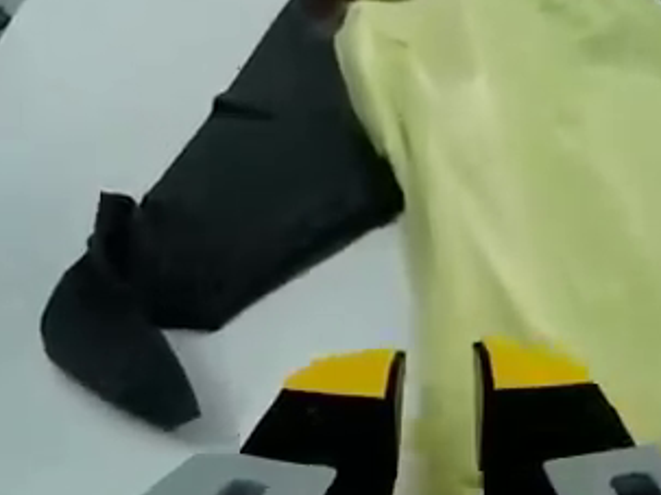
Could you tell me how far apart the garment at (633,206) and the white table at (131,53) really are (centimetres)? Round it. Around 40 cm
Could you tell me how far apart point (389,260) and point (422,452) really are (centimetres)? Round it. Around 8 cm
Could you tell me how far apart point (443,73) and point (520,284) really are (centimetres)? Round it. Around 12 cm
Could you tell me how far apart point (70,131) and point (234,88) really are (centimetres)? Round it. Around 15 cm
